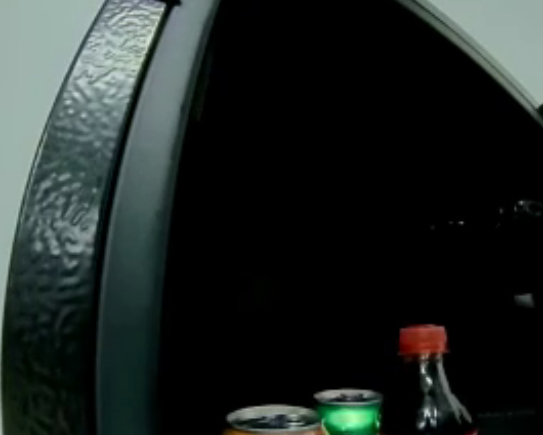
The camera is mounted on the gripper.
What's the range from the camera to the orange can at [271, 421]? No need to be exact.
Maybe 0.14 m.
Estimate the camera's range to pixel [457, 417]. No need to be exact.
Somewhere near 0.12 m.
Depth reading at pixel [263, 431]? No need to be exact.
That's 0.13 m.
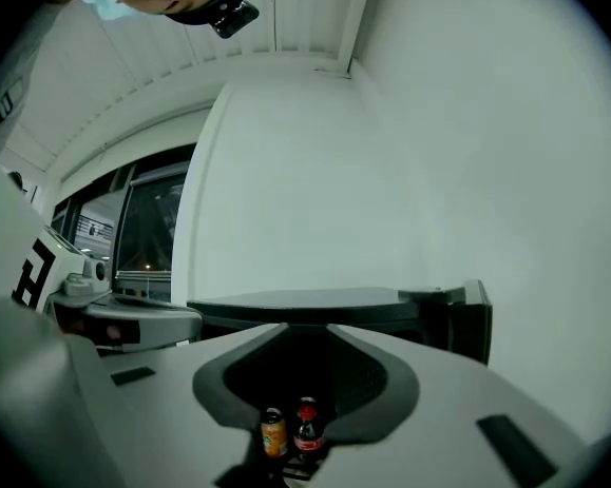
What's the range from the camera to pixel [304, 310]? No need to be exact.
Maybe 0.17 m.
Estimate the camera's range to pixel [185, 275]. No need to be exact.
Somewhere near 0.55 m.
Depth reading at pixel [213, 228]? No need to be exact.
That's 0.62 m.
